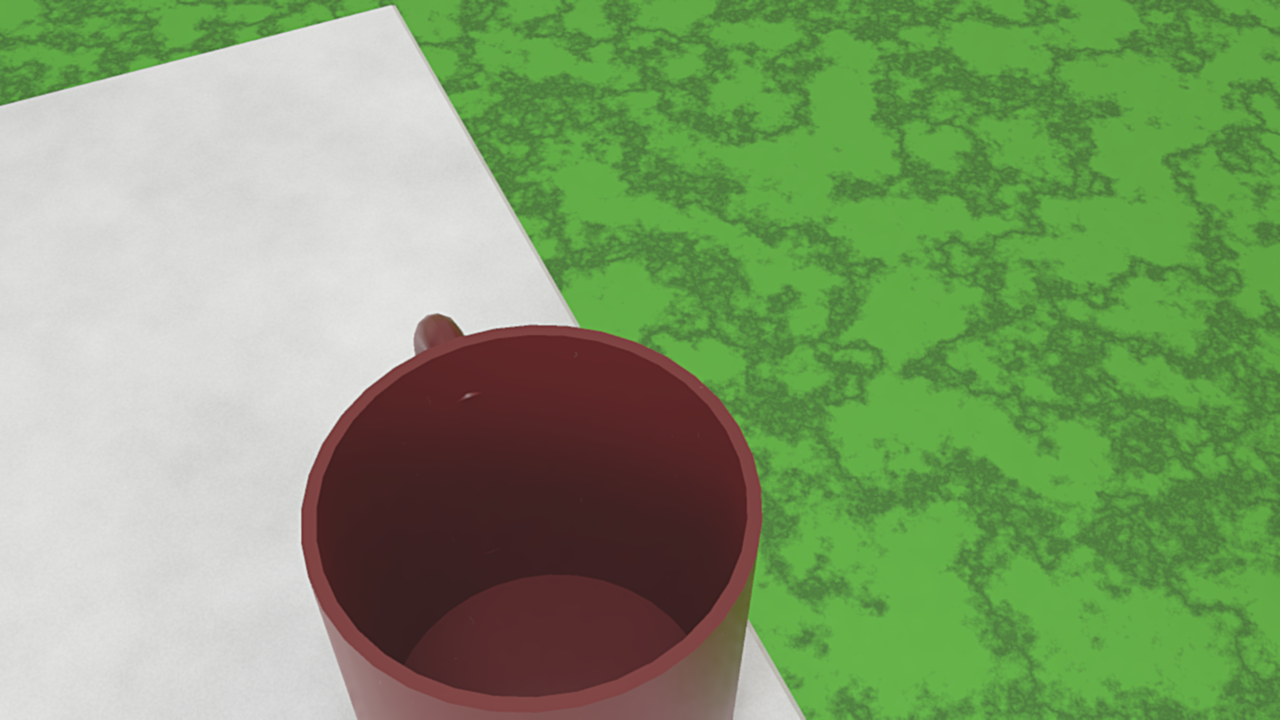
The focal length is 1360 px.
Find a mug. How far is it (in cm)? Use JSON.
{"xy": [534, 533], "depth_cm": 36.1}
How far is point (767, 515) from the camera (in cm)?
124.1
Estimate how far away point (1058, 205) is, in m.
1.50
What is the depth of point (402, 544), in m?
0.33
